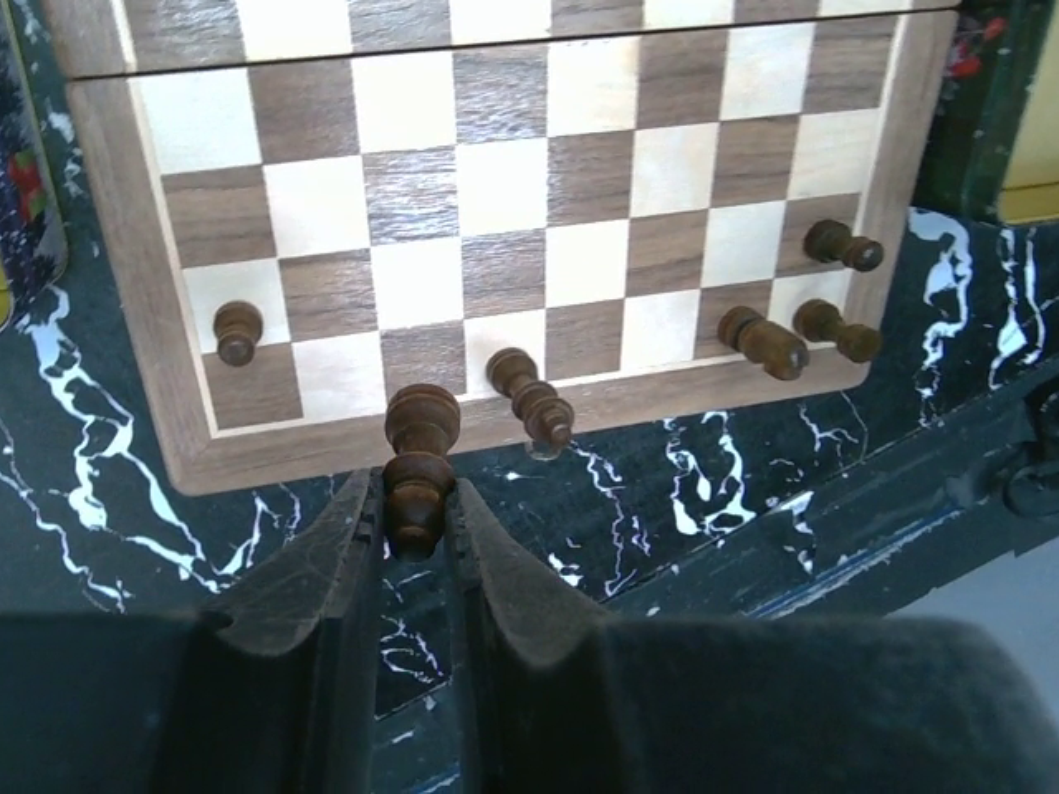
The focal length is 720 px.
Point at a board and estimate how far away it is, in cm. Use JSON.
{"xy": [546, 197], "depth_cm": 24.1}
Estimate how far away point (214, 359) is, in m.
0.24
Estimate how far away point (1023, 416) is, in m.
0.37
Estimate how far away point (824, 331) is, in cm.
27.0
